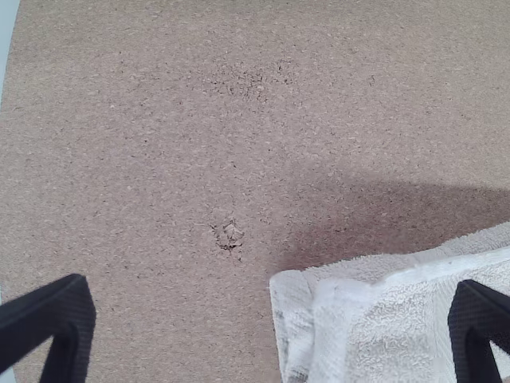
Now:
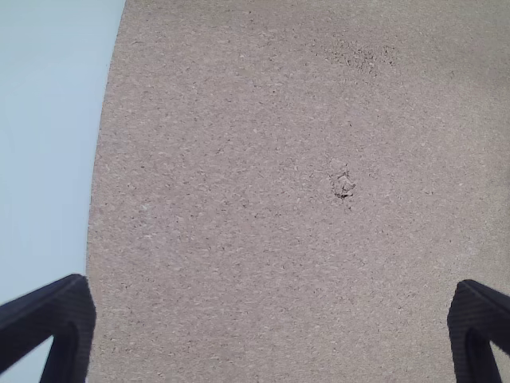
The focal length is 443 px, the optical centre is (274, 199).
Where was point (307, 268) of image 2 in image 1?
[199, 324]
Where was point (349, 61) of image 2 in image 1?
[232, 88]
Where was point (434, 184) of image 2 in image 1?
[347, 219]
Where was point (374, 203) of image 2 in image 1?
[268, 250]
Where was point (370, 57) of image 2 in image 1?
[259, 78]
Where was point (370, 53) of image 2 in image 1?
[258, 74]
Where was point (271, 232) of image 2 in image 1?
[156, 291]
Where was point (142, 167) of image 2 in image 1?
[32, 236]
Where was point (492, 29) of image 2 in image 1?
[433, 11]
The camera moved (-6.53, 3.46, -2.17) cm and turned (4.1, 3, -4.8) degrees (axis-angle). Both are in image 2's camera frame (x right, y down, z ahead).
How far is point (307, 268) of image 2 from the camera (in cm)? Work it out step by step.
Same point in image 1: (199, 324)
Lens distortion: too large to triangulate
Depth ≈ 20.7 cm
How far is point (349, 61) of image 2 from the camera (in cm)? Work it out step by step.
Same point in image 1: (232, 88)
Lens distortion: too large to triangulate
Depth ≈ 22.0 cm
